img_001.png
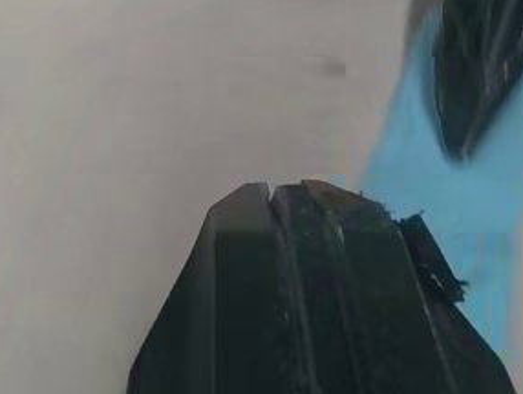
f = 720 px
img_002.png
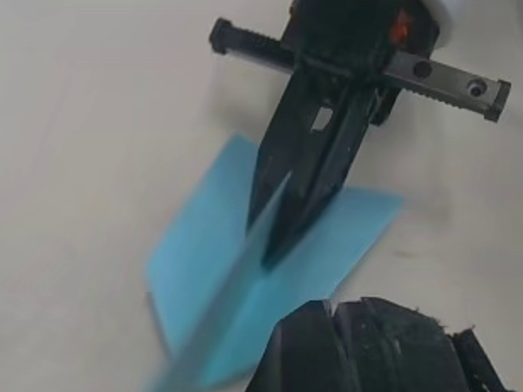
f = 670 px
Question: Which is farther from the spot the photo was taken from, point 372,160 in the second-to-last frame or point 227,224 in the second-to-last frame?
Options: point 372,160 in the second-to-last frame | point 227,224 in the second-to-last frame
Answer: point 372,160 in the second-to-last frame

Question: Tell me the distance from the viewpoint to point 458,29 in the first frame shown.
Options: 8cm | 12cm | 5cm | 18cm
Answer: 18cm

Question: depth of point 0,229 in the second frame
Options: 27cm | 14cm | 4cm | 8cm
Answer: 27cm

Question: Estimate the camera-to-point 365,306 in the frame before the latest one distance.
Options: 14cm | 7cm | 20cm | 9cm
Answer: 7cm

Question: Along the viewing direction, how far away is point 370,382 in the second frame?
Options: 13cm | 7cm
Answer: 7cm

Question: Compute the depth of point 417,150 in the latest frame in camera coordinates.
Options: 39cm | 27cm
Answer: 27cm

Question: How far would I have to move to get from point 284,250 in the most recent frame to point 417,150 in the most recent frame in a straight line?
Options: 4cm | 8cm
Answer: 8cm

